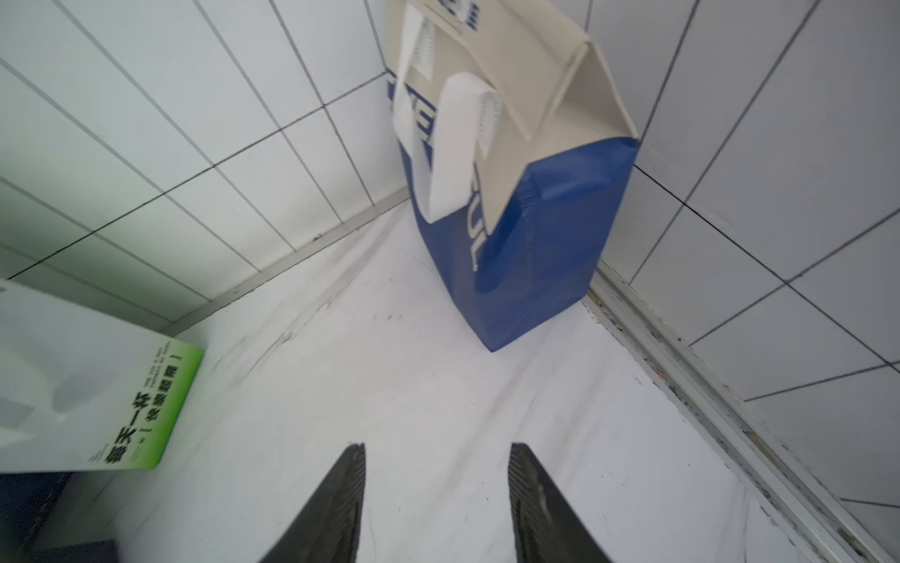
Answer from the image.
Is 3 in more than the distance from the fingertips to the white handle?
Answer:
no
